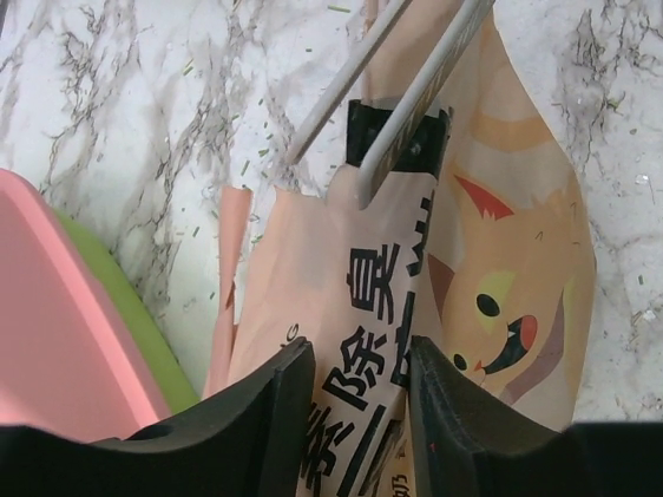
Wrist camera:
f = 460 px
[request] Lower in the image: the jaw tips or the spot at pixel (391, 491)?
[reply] In the image, the spot at pixel (391, 491) appears lower than the jaw tips.
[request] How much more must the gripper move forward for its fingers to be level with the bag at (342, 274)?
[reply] Projected onto the approach axis, the distance from the fingertips to the bag comes to 0.5 inches.
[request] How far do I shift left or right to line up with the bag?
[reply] Centering the tool tip on the bag calls for a sideways translation of 0.2 inches left.
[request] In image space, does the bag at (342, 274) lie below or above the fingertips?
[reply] The bag at (342, 274) appears above the fingertips in the camera image.
